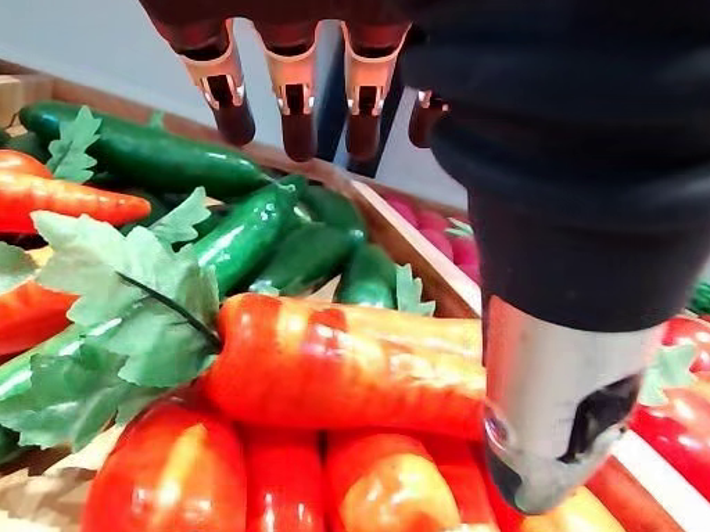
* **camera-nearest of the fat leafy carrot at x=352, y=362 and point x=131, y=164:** The fat leafy carrot at x=352, y=362
